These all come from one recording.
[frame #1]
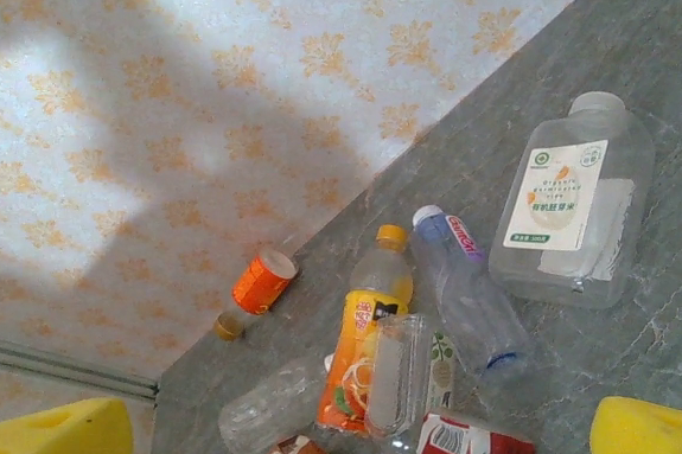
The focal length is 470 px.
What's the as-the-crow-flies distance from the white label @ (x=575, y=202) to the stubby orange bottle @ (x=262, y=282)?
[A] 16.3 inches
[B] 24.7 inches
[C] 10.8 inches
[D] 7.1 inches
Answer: [A] 16.3 inches
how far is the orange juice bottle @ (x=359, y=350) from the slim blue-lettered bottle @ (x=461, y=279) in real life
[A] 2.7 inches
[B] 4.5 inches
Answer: [B] 4.5 inches
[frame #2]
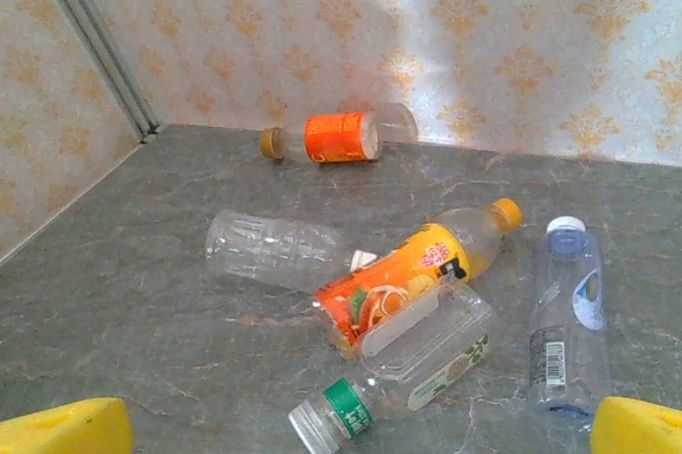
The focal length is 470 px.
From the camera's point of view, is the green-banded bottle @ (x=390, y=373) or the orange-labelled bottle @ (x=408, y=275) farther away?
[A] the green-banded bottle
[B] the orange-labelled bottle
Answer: [B] the orange-labelled bottle
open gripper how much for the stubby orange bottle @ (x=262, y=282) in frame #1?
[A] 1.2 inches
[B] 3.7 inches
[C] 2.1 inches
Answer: [C] 2.1 inches
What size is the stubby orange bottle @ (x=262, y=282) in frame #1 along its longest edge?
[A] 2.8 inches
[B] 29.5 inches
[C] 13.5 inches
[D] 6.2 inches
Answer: [D] 6.2 inches
